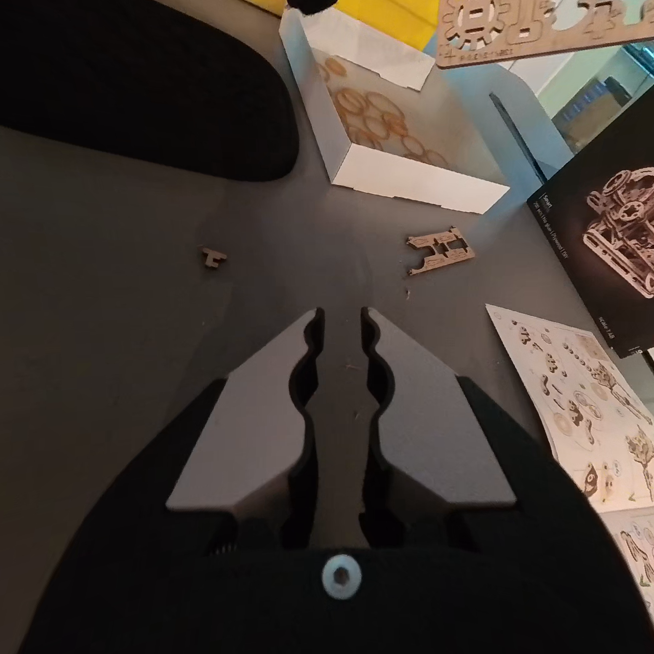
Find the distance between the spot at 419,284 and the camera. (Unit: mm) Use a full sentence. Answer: The camera sees the spot at 419,284 at a depth of 238 millimeters.
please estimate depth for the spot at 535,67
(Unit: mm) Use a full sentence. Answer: In this image, the depth of the spot at 535,67 is roughly 2656 millimeters.
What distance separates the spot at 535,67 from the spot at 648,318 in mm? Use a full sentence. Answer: In the real scene, the spot at 535,67 and the spot at 648,318 are separated by 3402 millimeters, point to point.
